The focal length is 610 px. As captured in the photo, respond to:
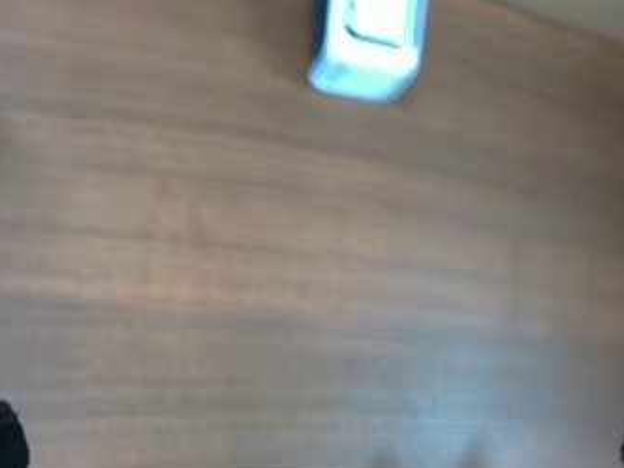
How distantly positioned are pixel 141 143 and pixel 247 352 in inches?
7.40

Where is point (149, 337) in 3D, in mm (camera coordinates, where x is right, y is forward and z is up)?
(-122, 465, -78)

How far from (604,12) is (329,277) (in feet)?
1.629

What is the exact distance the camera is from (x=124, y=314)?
46.1 centimetres

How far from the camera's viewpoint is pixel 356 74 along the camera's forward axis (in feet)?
1.804

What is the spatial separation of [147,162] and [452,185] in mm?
300

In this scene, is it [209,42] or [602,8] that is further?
[602,8]

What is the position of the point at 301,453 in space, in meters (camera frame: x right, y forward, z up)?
(-0.008, 0.494, -0.176)

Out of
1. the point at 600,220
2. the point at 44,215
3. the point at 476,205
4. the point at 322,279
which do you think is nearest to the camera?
the point at 44,215

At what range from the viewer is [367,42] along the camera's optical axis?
52.9cm

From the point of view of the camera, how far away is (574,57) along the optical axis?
28.91 inches

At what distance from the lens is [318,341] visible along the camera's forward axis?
0.520 m

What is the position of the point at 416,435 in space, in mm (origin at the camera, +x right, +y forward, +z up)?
(92, 540, -177)

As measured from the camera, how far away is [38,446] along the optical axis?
42.1cm

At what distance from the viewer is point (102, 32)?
1.636 feet

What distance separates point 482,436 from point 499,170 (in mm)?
272

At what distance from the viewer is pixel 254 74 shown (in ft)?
1.801

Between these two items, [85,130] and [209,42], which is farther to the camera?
[209,42]

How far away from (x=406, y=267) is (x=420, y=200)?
0.232ft

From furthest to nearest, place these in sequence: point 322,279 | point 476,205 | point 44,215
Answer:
point 476,205, point 322,279, point 44,215

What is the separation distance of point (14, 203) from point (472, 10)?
51.5 cm

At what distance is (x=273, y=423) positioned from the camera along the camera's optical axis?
490 mm

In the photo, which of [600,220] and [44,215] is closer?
[44,215]
